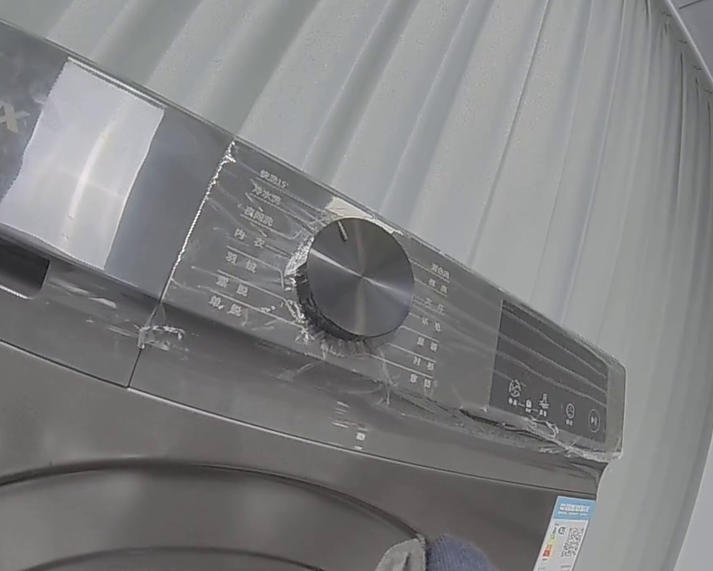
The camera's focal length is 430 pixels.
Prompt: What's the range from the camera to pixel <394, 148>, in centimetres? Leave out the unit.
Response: 91.1

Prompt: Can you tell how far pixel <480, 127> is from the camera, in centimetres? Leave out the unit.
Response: 103.1

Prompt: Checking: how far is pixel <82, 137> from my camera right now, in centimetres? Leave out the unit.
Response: 16.8

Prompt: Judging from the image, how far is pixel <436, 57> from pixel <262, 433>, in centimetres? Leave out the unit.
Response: 102.8

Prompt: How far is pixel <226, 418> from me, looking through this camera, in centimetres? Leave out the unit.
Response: 19.1

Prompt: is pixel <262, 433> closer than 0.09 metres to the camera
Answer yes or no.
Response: No

